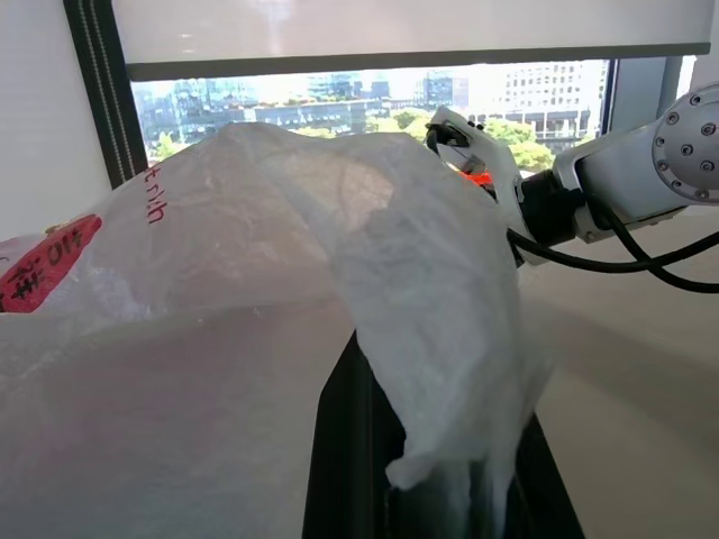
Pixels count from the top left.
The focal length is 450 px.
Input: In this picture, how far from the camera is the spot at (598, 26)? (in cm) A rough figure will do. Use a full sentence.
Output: The depth of the spot at (598, 26) is 93 cm.
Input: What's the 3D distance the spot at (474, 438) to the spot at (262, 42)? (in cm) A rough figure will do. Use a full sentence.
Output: The vector from the spot at (474, 438) to the spot at (262, 42) has a length of 87 cm.
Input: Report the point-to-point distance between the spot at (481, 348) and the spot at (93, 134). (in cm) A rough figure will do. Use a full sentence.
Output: The real-world distance between the spot at (481, 348) and the spot at (93, 134) is approximately 84 cm.
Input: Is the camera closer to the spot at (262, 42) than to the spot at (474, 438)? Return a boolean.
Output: False
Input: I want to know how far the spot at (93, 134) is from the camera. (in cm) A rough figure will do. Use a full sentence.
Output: The depth at the spot at (93, 134) is 73 cm.
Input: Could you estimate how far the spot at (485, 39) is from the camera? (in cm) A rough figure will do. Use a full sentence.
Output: From the viewpoint of this photo, the spot at (485, 39) is 89 cm away.
